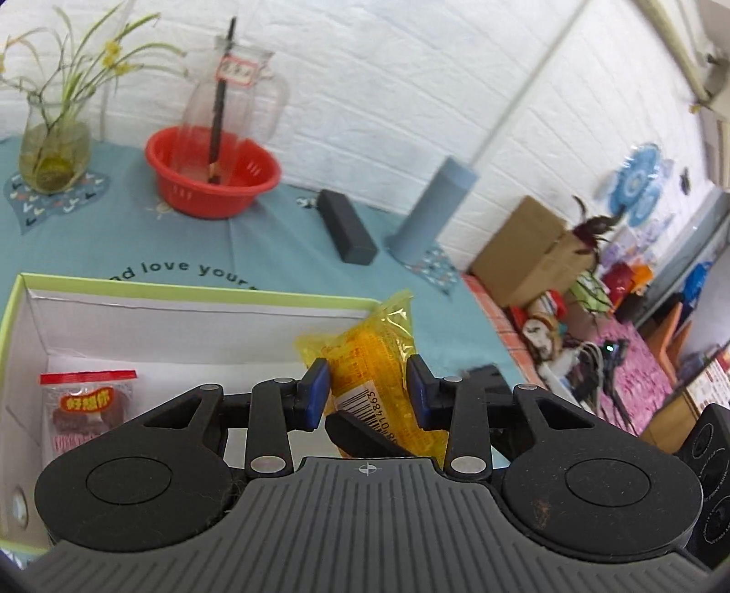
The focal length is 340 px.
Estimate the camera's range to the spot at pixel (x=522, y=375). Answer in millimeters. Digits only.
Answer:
491
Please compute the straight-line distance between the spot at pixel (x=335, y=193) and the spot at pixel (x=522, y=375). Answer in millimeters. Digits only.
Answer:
422
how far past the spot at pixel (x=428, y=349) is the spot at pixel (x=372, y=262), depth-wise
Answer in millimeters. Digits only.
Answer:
85
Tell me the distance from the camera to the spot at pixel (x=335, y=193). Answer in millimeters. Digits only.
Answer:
546
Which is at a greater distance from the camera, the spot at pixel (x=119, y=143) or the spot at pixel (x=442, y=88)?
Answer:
spot at pixel (x=442, y=88)
